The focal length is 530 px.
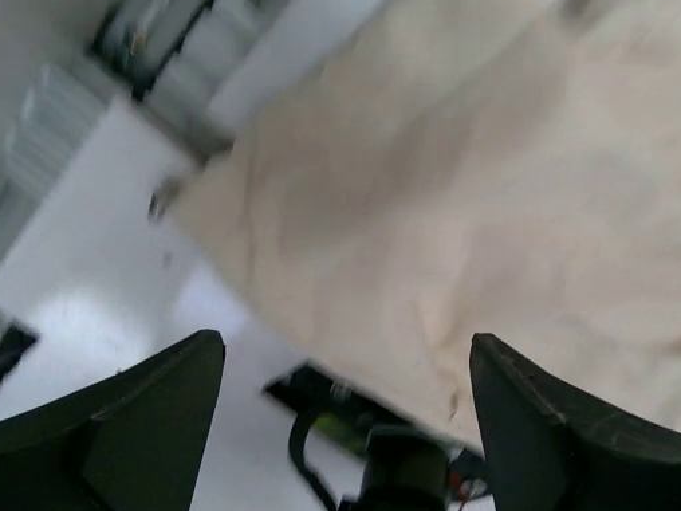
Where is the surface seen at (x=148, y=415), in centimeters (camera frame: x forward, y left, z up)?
(10.2, 3.7, -3.1)

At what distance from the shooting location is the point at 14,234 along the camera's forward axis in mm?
350

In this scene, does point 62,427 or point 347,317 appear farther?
point 347,317

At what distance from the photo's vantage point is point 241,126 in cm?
27.2

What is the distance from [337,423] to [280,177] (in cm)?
20.2

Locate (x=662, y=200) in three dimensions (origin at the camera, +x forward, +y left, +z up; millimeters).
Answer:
(250, -157, 27)

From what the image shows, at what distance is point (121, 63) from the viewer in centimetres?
28.2

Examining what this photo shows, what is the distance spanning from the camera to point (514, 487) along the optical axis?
0.333 ft

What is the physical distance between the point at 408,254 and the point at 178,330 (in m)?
0.175

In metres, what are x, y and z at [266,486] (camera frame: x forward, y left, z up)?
(0.482, 0.069, -0.215)

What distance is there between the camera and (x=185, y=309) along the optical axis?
0.353 m

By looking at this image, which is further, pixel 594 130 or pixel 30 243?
pixel 30 243

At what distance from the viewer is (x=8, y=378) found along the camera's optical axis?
0.452 metres

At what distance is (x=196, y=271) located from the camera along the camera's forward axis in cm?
33.0

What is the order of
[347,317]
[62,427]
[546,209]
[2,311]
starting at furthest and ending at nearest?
[2,311] > [347,317] > [546,209] > [62,427]

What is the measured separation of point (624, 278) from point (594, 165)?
0.241ft

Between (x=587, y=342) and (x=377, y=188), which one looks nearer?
(x=377, y=188)

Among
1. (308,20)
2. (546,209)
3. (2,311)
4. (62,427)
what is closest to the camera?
(62,427)

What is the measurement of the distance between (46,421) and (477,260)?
0.798 ft

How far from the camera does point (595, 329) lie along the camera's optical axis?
305mm

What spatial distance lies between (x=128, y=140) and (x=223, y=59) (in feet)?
0.224

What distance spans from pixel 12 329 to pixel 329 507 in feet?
0.909

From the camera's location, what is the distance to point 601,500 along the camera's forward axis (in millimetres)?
63
